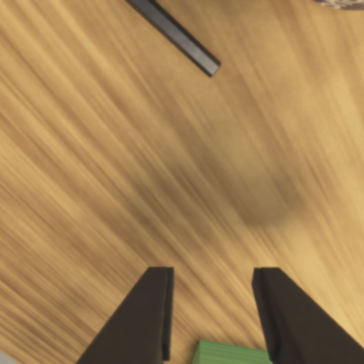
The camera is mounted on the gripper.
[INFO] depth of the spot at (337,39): 4 in
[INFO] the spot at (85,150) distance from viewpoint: 5 in
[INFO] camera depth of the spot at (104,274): 6 in
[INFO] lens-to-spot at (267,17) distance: 4 in
